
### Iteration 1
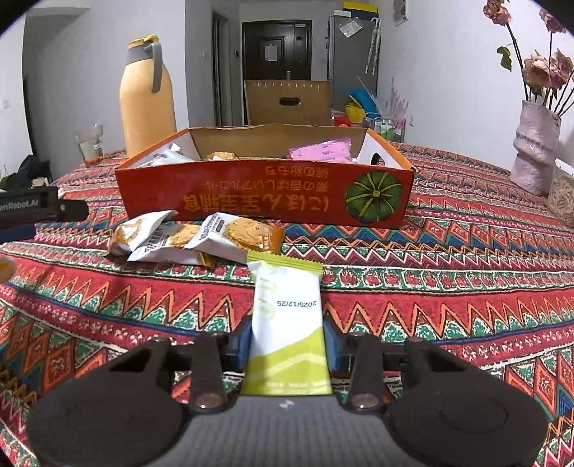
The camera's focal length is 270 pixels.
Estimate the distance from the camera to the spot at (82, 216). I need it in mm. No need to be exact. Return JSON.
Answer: {"answer_mm": 167}

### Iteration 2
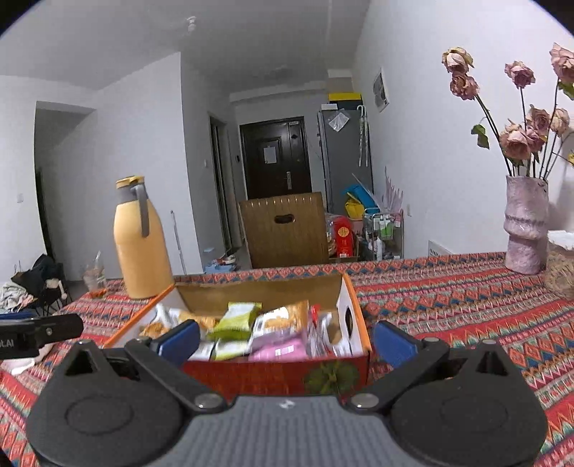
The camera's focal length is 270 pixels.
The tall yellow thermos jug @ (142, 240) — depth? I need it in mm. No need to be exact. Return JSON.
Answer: {"answer_mm": 576}
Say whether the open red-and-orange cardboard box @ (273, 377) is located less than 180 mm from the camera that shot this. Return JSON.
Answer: {"answer": false}
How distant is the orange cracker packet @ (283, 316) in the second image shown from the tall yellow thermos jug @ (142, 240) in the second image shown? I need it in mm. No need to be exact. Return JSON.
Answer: {"answer_mm": 457}
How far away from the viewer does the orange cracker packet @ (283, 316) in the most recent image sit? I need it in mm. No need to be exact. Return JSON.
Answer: {"answer_mm": 299}
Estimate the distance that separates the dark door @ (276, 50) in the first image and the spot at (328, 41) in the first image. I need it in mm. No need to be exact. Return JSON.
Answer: {"answer_mm": 1880}
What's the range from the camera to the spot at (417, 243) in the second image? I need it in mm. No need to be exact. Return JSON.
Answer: {"answer_mm": 1646}
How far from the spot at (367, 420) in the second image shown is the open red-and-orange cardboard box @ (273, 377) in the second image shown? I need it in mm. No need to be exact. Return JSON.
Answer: {"answer_mm": 223}
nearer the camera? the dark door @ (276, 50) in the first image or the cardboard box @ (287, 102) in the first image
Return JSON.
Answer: {"answer": "cardboard box"}
